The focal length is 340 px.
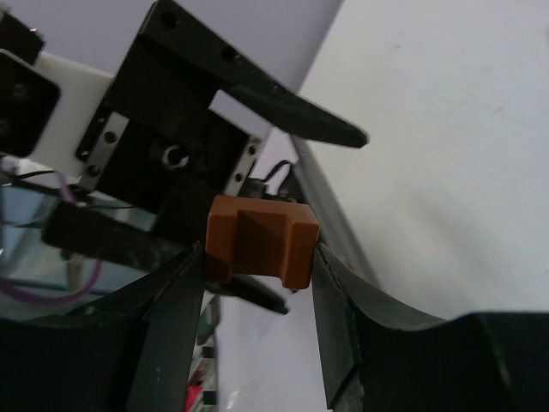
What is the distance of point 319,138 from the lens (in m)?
0.181

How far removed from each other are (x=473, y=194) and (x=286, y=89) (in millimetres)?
221

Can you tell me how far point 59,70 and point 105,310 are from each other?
0.499 feet

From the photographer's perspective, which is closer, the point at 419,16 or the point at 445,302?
the point at 445,302

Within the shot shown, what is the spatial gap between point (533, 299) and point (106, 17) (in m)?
0.751

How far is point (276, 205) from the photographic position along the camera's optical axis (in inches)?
5.88

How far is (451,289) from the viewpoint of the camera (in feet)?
0.967

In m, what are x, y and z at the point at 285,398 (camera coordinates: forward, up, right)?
(0.488, -0.274, 0.015)

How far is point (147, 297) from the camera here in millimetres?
83

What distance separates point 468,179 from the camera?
0.998 feet

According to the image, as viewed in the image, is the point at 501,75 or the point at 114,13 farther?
the point at 114,13

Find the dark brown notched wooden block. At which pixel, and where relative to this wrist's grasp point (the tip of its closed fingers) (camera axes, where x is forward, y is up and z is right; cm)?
[260, 239], offset (-0.7, 0.4, 0.0)

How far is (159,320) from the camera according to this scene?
0.256ft

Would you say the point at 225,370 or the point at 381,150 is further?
the point at 225,370

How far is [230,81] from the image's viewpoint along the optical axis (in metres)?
0.169

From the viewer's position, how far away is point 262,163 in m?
0.826

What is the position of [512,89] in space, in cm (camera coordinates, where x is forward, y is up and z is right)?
(28.6, 10.5, 20.5)

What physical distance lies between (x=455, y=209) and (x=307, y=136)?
7.73 inches
